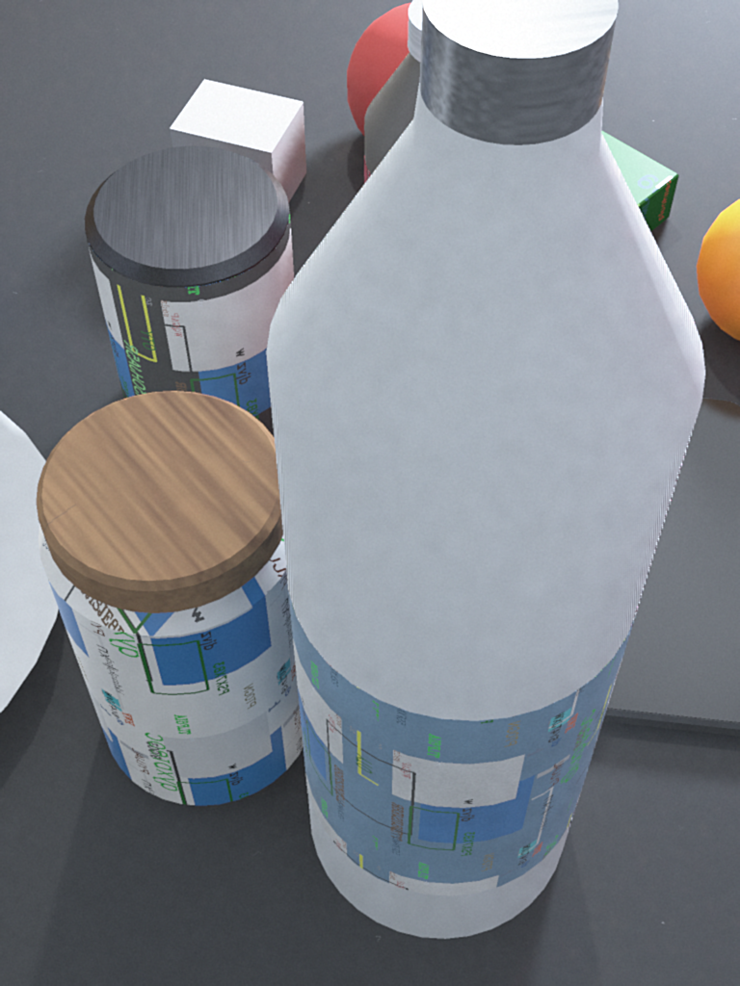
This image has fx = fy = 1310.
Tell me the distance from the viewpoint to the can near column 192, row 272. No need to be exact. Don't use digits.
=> forty-five centimetres
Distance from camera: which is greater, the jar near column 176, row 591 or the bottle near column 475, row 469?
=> the jar
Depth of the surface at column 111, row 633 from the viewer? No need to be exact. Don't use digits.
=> thirty-six centimetres
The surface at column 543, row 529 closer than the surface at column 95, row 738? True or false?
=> true
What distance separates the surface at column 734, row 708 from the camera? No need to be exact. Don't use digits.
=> forty-seven centimetres
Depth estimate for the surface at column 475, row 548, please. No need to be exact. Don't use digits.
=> twenty-four centimetres
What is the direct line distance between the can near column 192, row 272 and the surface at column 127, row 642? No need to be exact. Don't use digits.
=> fifteen centimetres
